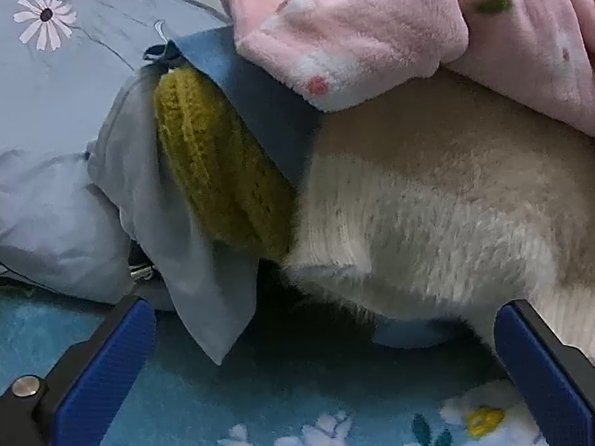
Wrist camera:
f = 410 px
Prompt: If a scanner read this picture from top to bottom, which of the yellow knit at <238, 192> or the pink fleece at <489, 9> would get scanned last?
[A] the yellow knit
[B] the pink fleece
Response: [A]

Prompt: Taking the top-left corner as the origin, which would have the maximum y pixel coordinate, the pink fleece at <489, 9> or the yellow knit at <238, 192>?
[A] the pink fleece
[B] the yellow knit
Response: [B]

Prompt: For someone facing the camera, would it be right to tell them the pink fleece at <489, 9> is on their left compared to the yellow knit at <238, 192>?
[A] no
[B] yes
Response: [B]

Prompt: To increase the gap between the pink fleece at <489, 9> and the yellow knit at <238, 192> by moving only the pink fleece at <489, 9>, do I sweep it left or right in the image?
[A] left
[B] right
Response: [B]

